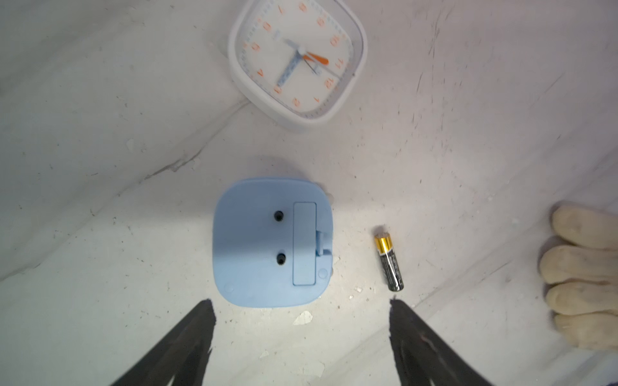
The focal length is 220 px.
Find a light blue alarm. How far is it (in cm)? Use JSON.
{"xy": [273, 215], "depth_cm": 16.0}
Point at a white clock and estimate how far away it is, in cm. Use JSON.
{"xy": [297, 46], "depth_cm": 16.2}
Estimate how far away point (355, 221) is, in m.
0.205
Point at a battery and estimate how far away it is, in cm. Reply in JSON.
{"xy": [383, 237], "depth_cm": 19.7}
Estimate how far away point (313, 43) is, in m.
0.167
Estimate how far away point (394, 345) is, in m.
0.093
